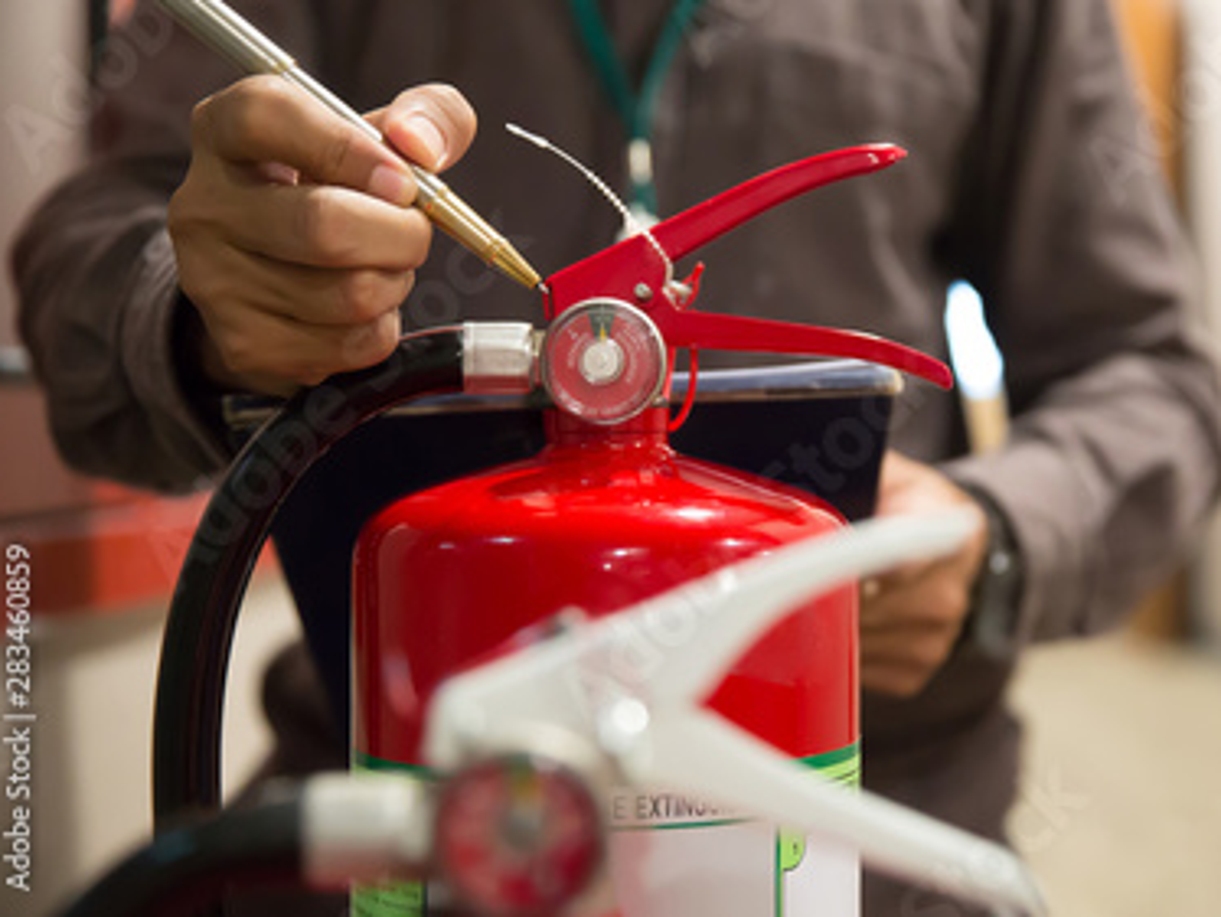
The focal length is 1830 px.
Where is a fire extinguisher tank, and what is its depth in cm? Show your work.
Location: (589, 566)
Edges: (360, 572), (850, 592)
Size in the image = √((850 − 360)² + (592 − 572)²) = 490 px
Physical size ≈ 14.1 cm
Depth = focal length × physical size ÷ size in the image = 1830 × 14.1 ÷ 490 = 52.7 cm
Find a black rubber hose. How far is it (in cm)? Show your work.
Location: (243, 546)
Edges: (151, 807), (432, 331)
Size in the image = √((432 − 151)² + (807 − 331)²) = 553 px
Physical size ≈ 16.7 cm
Depth = focal length × physical size ÷ size in the image = 1830 × 16.7 ÷ 553 = 55.3 cm
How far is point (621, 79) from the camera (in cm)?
80.9
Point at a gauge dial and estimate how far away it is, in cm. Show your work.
Location: (605, 360)
Edges: (563, 314), (648, 406)
Size in the image = √((648 − 563)² + (406 − 314)²) = 125 px
Physical size ≈ 3.6 cm
Depth = focal length × physical size ÷ size in the image = 1830 × 3.6 ÷ 125 = 52.7 cm
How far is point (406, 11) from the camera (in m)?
0.783
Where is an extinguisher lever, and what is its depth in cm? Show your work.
Location: (706, 223)
Edges: (546, 282), (941, 363)
Size in the image = √((941 − 546)² + (363 − 282)²) = 403 px
Physical size ≈ 11.9 cm
Depth = focal length × physical size ÷ size in the image = 1830 × 11.9 ÷ 403 = 54.0 cm
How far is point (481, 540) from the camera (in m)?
0.516
